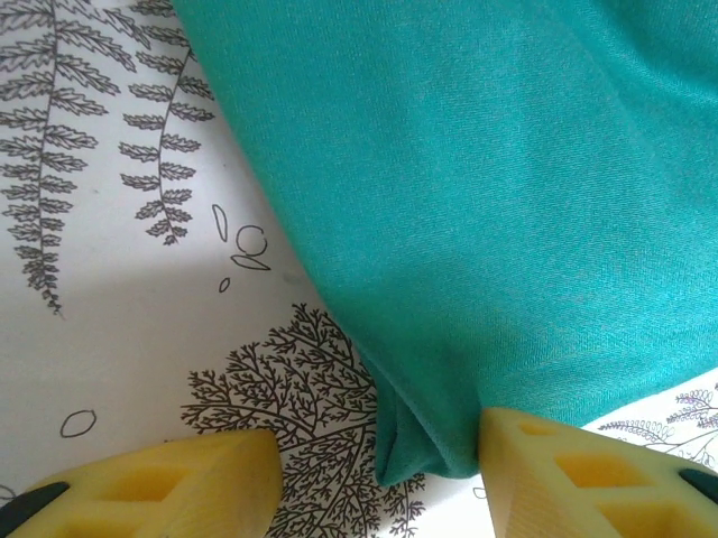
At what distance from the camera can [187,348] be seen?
8.3 cm

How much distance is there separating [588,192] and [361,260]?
0.052 m

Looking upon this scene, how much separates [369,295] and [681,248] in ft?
0.250

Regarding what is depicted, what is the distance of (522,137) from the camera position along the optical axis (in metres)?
0.089

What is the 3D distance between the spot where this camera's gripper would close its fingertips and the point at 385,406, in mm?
6

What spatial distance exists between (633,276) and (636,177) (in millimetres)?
23

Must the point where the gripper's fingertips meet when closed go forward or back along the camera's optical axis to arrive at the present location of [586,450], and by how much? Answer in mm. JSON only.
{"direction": "back", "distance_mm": 23}

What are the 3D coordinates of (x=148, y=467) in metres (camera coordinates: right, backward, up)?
(-0.036, -0.072, -0.033)

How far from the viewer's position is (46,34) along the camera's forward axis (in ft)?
0.229

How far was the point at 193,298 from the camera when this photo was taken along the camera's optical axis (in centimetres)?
8.2

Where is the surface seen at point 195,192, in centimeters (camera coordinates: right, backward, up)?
(-3.1, -8.0, 1.4)

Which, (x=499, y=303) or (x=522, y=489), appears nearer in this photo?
(x=522, y=489)

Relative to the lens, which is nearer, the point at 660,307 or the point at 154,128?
the point at 154,128

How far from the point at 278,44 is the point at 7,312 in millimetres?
65

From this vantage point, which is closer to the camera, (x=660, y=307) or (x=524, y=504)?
(x=524, y=504)

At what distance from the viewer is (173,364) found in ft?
0.270

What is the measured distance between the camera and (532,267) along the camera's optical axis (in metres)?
0.095

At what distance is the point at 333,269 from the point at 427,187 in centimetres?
2.4

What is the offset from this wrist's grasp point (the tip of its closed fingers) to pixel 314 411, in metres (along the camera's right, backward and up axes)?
(-0.012, 0.002, 0.004)

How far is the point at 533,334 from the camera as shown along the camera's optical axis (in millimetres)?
96

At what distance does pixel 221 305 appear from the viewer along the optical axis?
8.4 cm

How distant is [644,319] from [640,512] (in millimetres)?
58

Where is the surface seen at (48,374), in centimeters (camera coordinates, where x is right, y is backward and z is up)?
(-5.5, -7.6, -1.9)

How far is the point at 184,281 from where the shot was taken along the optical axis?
0.081m

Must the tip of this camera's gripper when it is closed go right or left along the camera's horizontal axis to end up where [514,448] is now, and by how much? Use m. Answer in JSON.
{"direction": "right", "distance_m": 0.024}
